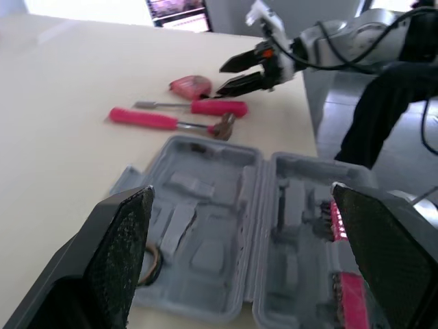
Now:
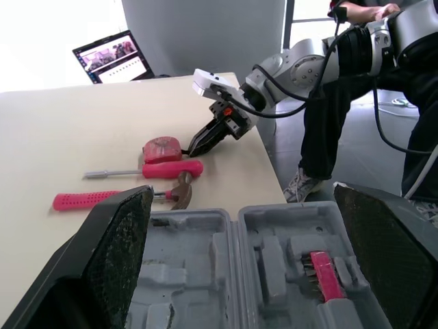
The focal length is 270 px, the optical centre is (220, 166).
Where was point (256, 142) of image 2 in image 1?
[302, 105]
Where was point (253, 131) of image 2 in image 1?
[302, 96]
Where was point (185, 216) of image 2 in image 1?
[222, 147]
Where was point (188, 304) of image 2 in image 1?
[210, 214]
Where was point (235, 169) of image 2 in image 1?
[276, 123]
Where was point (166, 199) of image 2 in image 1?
[208, 132]
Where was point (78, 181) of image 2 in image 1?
[132, 103]
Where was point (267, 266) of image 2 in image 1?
[288, 201]
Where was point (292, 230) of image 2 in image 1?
[318, 182]
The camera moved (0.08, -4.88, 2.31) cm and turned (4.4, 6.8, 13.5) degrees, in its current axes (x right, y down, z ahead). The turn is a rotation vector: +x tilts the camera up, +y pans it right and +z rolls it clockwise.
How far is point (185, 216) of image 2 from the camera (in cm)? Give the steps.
In image 1: (222, 147)
Lens distortion: small
Without the rotation = (222, 147) rotated by (-4.4, -6.8, -13.5) degrees = (188, 171)
Shift in y = 171 − 216 = -45 px
Pixels from centre = 171 − 166 = 5 px
Depth = (focal length × move down − pixels from centre × move ahead) ÷ shift = (270 × (-4.88) − 5 × 2.31) ÷ (-45) = (-1317.6 − 11.55) ÷ (-45) = -1329.15 ÷ (-45) = 29.5 cm
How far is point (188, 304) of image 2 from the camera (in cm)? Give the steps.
In image 1: (210, 214)
Lens distortion: small
Without the rotation = (210, 214) rotated by (-4.4, -6.8, -13.5) degrees = (192, 241)
Shift in y = 241 − 304 = -63 px
Pixels from centre = 241 − 166 = 75 px
Depth = (focal length × move down − pixels from centre × move ahead) ÷ shift = (270 × (-4.88) − 75 × 2.31) ÷ (-63) = (-1317.6 − 173.25) ÷ (-63) = -1490.85 ÷ (-63) = 23.7 cm
